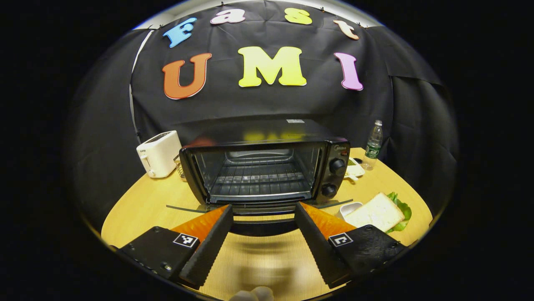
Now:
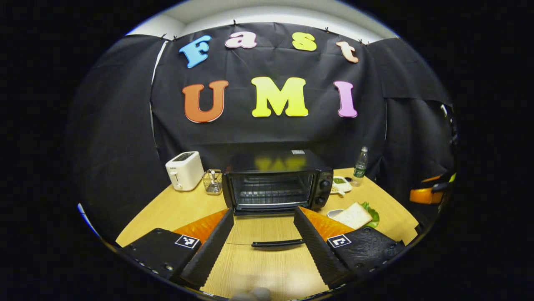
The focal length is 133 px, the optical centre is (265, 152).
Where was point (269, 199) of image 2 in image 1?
[257, 187]
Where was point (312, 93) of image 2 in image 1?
[309, 63]
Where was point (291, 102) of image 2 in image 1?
[286, 70]
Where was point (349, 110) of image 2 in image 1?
[354, 82]
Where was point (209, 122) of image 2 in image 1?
[189, 97]
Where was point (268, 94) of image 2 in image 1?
[258, 63]
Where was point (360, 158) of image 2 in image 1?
[373, 134]
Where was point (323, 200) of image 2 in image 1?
[333, 188]
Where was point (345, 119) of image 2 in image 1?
[350, 92]
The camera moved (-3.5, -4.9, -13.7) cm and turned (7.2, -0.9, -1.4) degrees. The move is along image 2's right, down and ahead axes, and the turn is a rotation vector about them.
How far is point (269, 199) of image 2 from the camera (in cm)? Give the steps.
Same point in image 1: (257, 187)
Lens distortion: too large to triangulate
Depth: about 44.7 cm
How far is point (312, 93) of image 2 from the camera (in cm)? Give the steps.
Same point in image 1: (309, 63)
Lens distortion: too large to triangulate
Depth: about 73.0 cm
